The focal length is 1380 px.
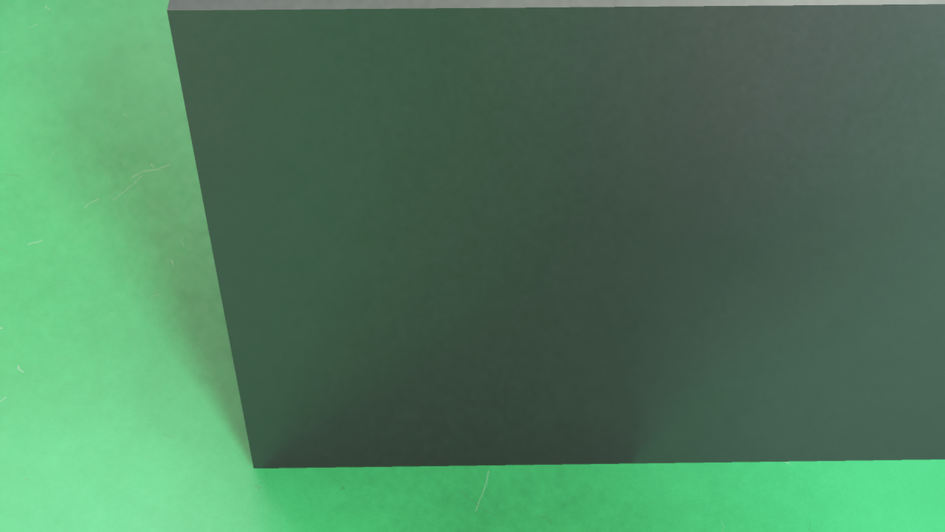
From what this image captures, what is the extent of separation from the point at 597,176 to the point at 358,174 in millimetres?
59

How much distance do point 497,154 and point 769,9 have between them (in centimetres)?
7.2

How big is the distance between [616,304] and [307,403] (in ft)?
0.314

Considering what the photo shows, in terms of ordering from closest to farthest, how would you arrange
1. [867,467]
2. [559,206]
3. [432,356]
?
[559,206], [432,356], [867,467]

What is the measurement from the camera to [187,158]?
523mm

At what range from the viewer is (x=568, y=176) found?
13.34 inches

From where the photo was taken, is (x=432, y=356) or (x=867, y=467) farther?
(x=867, y=467)

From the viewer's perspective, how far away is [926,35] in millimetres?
310

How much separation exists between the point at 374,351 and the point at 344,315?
0.017m

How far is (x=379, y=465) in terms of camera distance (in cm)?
42.4

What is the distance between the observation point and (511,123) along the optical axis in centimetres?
32.6

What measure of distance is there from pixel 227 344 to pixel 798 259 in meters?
0.195

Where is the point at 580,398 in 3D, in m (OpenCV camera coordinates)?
(0.032, 0.039, 0.402)

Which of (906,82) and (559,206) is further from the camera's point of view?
(559,206)

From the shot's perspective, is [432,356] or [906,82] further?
[432,356]

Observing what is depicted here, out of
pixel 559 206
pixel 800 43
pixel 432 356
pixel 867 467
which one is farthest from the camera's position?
pixel 867 467

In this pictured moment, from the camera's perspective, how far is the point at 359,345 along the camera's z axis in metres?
0.383

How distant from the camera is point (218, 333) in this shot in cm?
46.2

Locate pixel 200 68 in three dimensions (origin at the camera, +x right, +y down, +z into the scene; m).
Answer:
(-0.062, -0.045, 0.313)

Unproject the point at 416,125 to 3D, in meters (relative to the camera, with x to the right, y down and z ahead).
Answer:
(-0.013, -0.033, 0.326)

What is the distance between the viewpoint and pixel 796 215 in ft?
1.148

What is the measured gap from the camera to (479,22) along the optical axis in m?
0.305

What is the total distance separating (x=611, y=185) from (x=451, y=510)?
0.125 m
